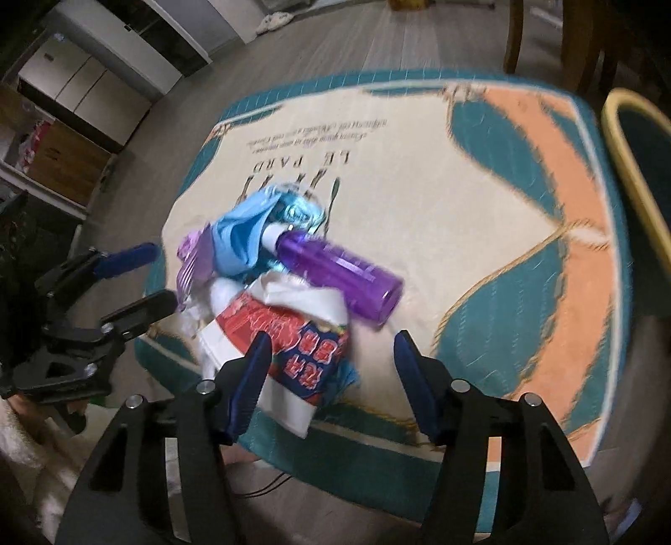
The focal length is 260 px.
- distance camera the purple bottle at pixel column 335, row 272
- 0.157 metres
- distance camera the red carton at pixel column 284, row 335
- 0.134 metres
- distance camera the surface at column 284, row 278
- 0.157 metres
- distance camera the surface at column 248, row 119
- 0.293 metres
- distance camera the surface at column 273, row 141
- 0.259 metres
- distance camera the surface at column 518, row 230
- 0.142 metres
